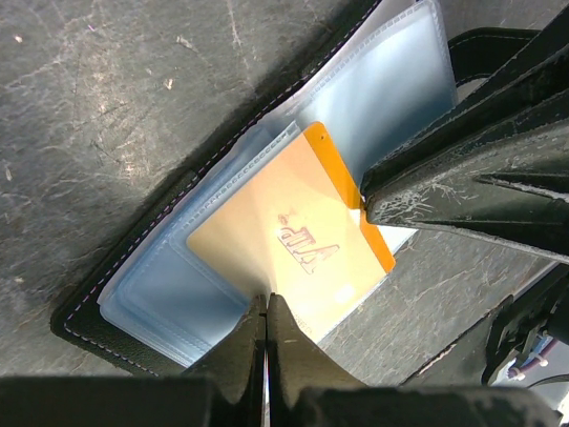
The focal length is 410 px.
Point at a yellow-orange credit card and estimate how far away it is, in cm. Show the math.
Pixel: (292, 236)
Edges: (246, 295), (358, 192)
Apparent span = sqrt((358 - 246)^2 + (295 - 192)^2) = 152 px
True span: about 5.4 cm
Distance = focal length * true span / apparent span = 410 * 5.4 / 152 = 14.6 cm
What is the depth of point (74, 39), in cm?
9.0
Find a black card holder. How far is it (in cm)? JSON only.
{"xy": [78, 323], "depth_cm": 11.5}
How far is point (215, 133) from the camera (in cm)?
12.0
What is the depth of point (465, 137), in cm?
13.2
